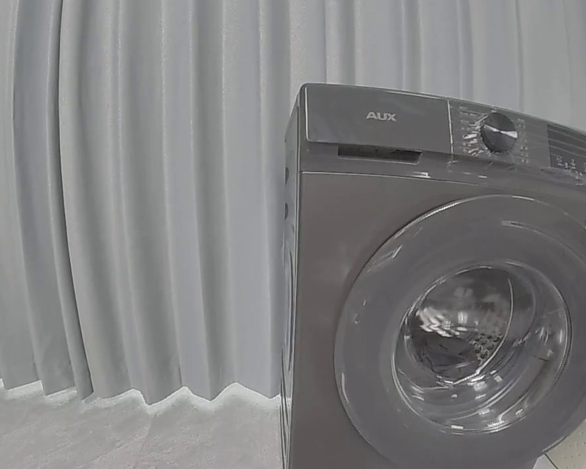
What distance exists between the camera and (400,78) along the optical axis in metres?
0.98

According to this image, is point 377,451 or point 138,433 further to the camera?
point 138,433

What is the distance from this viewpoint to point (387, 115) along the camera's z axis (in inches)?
19.05

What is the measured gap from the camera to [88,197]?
0.94 meters

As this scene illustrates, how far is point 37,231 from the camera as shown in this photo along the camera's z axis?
91.8 centimetres

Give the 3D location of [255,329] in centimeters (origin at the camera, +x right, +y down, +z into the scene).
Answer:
(-11.7, 29.3, 104.3)

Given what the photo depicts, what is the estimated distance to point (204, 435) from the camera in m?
0.87

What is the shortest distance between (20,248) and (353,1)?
4.086 ft

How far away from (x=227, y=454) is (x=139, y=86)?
1.07 metres

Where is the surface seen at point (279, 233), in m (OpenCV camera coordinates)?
(-0.037, -0.002, 0.976)

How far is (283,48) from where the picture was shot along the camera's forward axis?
959mm

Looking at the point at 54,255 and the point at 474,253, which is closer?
the point at 474,253

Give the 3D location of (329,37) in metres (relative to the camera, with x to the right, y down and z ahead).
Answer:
(0.107, -0.559, 0.945)

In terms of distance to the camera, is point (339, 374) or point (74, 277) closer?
point (339, 374)

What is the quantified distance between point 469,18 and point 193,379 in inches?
58.37

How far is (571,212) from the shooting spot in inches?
20.69

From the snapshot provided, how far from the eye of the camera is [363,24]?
38.83 inches

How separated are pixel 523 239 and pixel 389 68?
67.6cm

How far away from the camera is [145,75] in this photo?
93.1 centimetres

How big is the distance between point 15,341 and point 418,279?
1278 mm

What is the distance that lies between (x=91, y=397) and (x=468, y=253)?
1.20 meters
